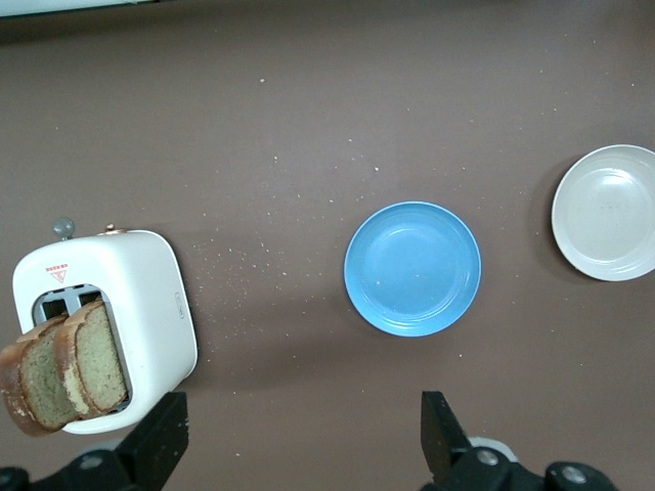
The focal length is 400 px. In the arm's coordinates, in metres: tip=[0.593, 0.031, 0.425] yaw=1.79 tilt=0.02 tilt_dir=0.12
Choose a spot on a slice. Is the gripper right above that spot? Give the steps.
Slice: pixel (89, 368)
Where the gripper would land: (324, 260)
Error right in the image ≈ -0.229 m
Error up in the image ≈ -0.072 m
Image right, in the arm's axes = (cos(yaw), sin(yaw)) = (cos(1.79), sin(1.79)) = (-0.217, 0.976)
Image up, in the arm's axes = (-sin(yaw), cos(yaw)) = (-0.976, -0.217)
Move = error right × image right + error up × image up = -0.229 × (-0.217, 0.976) + (-0.072) × (-0.976, -0.217) = (0.120, -0.208) m
Target = tip + move = (0.593, 0.031) + (0.120, -0.208) = (0.713, -0.177) m
Distance to move = √(0.120² + (-0.208)²) = 0.240 m
Lined up (within 0.02 m)? 0.240 ≥ 0.02, so no
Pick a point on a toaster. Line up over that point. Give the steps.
Toaster: pixel (128, 266)
Where the gripper would land: (324, 260)
Error right in the image ≈ -0.221 m
Error up in the image ≈ 0.019 m
Image right, in the arm's axes = (cos(yaw), sin(yaw)) = (cos(1.79), sin(1.79)) = (-0.217, 0.976)
Image up, in the arm's axes = (-sin(yaw), cos(yaw)) = (-0.976, -0.217)
Move = error right × image right + error up × image up = -0.221 × (-0.217, 0.976) + 0.019 × (-0.976, -0.217) = (0.029, -0.220) m
Target = tip + move = (0.593, 0.031) + (0.029, -0.220) = (0.622, -0.189) m
Distance to move = √(0.029² + (-0.220)²) = 0.222 m
Lined up already (within 0.02 m)? 0.222 ≥ 0.02, so no
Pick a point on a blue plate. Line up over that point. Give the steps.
Blue plate: pixel (412, 268)
Where the gripper would land: (324, 260)
Error right in the image ≈ 0.129 m
Error up in the image ≈ -0.013 m
Image right, in the arm's axes = (cos(yaw), sin(yaw)) = (cos(1.79), sin(1.79)) = (-0.217, 0.976)
Image up, in the arm's axes = (-sin(yaw), cos(yaw)) = (-0.976, -0.217)
Move = error right × image right + error up × image up = 0.129 × (-0.217, 0.976) + (-0.013) × (-0.976, -0.217) = (-0.015, 0.129) m
Target = tip + move = (0.593, 0.031) + (-0.015, 0.129) = (0.578, 0.160) m
Distance to move = √((-0.015)² + 0.129²) = 0.130 m
Lined up already (within 0.02 m)? 0.130 ≥ 0.02, so no
